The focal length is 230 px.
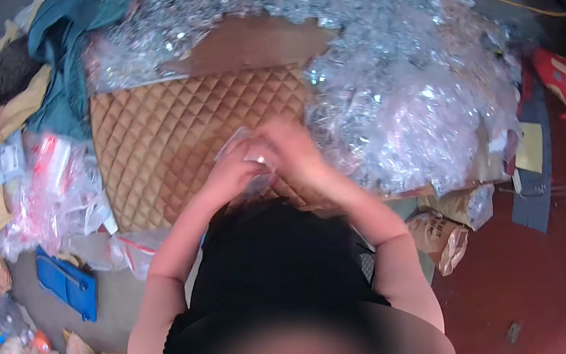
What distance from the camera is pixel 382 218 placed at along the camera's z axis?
0.38 m

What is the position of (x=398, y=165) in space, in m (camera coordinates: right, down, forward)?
(0.352, -0.042, 0.649)

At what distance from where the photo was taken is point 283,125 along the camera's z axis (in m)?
0.35

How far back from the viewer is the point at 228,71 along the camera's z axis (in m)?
0.60

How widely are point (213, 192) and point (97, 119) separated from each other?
0.41 meters

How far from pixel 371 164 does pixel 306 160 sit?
0.36 meters

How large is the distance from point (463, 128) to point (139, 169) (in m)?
1.11

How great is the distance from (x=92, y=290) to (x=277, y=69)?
188.6 centimetres

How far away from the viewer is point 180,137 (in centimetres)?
59.3

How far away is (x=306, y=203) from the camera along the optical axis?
0.67 m

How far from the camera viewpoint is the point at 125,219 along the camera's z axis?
572 mm

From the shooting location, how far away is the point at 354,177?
66.1 cm

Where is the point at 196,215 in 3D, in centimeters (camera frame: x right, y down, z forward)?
(-14.8, 6.5, 37.4)

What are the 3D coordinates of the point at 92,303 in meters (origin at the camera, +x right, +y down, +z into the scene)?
(-1.498, 0.944, 1.138)

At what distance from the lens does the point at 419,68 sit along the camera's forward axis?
1.978 feet

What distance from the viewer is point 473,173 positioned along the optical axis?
2.588 feet

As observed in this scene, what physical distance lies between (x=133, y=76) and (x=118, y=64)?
0.213 feet
